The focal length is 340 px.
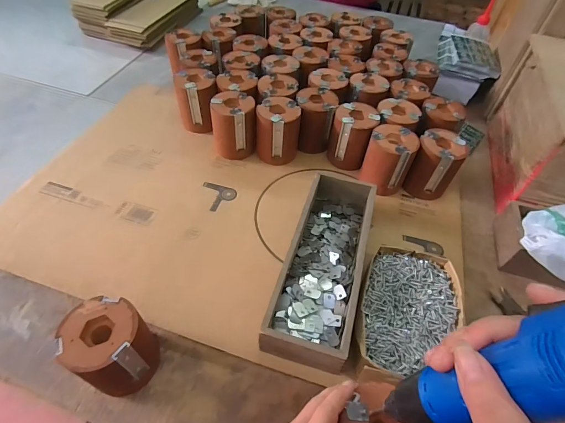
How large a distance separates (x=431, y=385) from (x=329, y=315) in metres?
0.198

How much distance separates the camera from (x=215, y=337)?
1.429ft

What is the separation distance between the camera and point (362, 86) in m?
0.654

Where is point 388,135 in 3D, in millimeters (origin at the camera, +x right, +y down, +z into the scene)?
(179, -129, 566)

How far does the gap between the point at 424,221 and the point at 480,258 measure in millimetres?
104

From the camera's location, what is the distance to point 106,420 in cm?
37.2

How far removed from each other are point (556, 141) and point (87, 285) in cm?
68.5

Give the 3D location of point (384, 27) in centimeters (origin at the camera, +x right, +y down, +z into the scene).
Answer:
(25.4, -45.7, 83.4)

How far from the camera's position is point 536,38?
2.031 feet

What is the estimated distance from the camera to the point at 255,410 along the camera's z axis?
0.391 meters

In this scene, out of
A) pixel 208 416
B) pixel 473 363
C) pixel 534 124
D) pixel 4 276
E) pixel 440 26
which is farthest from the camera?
pixel 440 26

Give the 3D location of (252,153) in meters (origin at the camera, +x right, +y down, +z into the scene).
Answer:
(-0.058, -0.113, 0.657)

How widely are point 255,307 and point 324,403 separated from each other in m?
0.180

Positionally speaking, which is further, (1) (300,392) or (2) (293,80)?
(2) (293,80)

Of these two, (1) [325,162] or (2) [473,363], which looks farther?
(1) [325,162]

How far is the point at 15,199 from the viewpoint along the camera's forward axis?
0.543 meters

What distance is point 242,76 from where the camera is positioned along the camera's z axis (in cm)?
65.4

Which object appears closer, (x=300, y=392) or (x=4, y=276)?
(x=300, y=392)

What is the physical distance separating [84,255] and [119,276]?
69mm

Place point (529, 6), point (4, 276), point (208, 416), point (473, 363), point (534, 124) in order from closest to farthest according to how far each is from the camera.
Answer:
point (473, 363) → point (208, 416) → point (4, 276) → point (534, 124) → point (529, 6)

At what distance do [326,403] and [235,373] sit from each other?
0.153 metres

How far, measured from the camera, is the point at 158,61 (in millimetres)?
870

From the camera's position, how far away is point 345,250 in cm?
50.1
